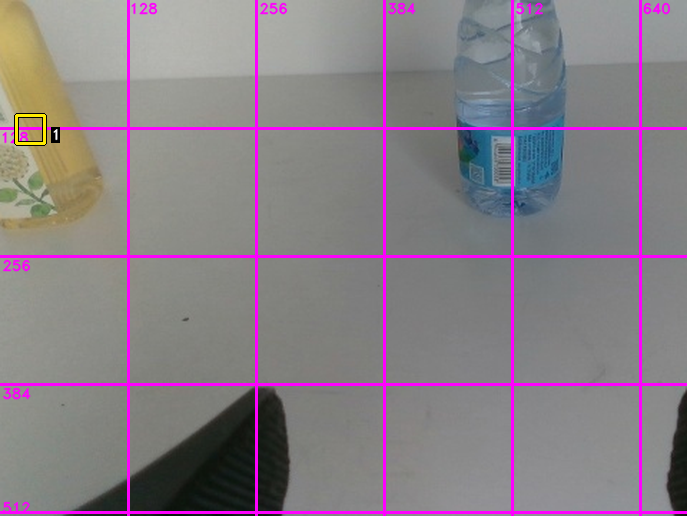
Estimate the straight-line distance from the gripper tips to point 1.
Measured from the fingertips, point 1 is 395mm away.
